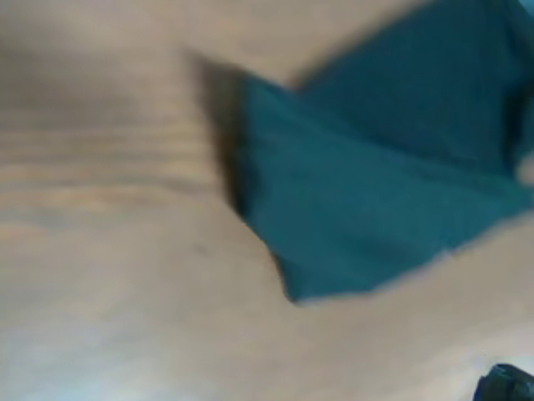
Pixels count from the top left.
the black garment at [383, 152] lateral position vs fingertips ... 12.1 cm to the right
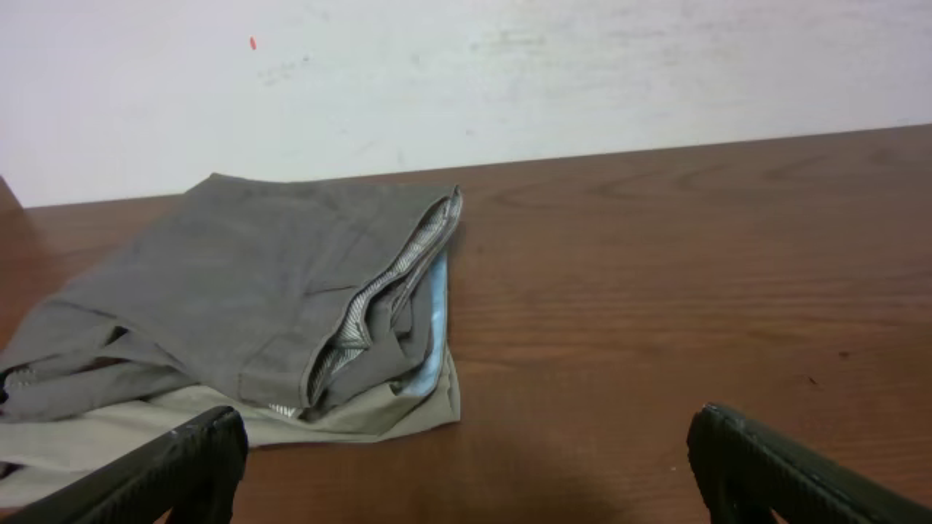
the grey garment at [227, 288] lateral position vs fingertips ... 15.7 cm to the left
